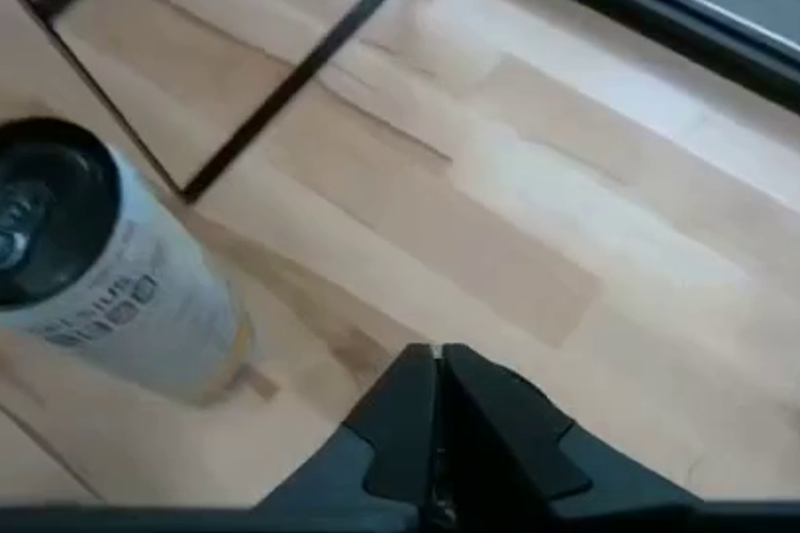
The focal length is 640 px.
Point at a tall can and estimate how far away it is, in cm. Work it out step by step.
Location: (57, 251)
Endpoints: (56, 345), (128, 163)
Size in pixels = sqrt((128 - 56)**2 + (345 - 163)**2) = 196 px
Actual size ~ 5.2 cm
Depth = focal length * actual size / size in pixels = 640 * 5.2 / 196 = 17.0 cm
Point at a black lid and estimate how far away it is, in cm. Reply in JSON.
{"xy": [18, 210], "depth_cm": 16.2}
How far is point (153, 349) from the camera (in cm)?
20.3
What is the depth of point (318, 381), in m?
0.297
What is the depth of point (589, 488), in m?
0.060
